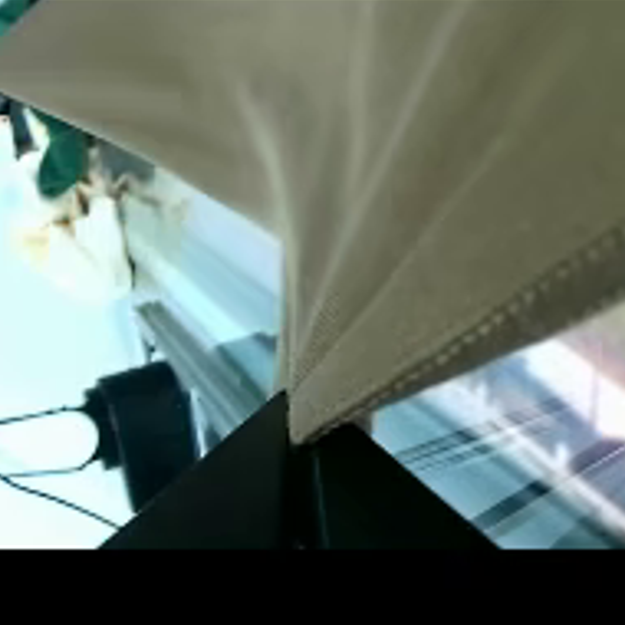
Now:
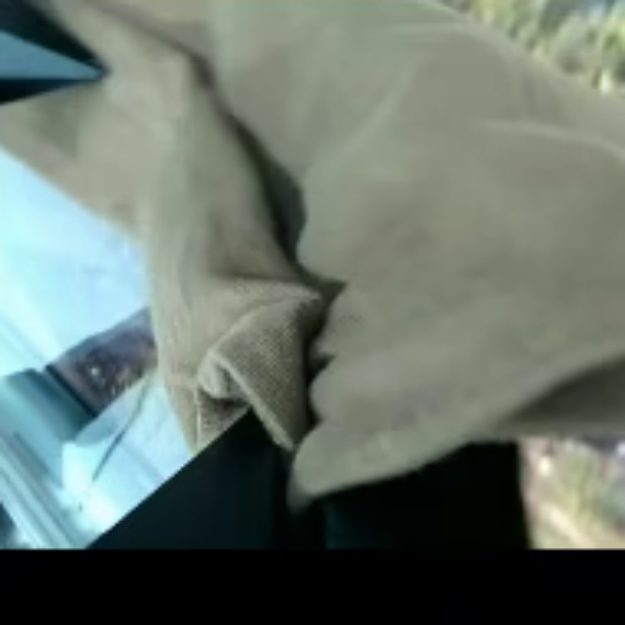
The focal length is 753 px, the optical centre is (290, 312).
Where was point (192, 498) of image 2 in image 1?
on the gripper
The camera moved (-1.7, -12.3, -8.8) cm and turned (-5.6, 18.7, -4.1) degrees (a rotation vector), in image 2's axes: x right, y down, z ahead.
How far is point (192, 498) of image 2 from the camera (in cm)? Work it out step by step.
Match in image 1: it moves with the camera, so can't triangulate
Estimated depth ~ 13.8 cm
